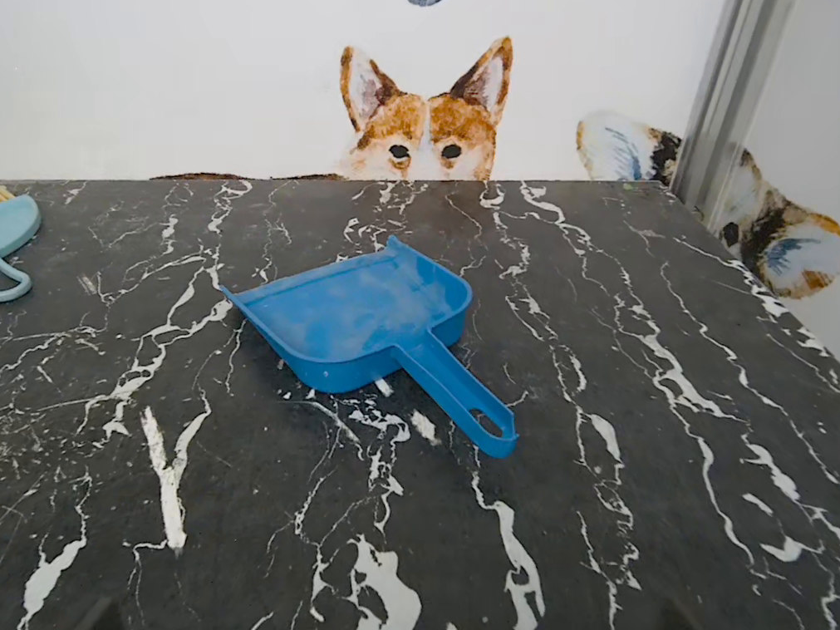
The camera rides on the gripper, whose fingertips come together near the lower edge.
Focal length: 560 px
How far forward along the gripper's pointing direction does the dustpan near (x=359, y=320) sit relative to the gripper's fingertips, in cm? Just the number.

22.4

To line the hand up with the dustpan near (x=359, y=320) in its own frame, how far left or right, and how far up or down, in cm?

left: 2.0 and down: 6.6

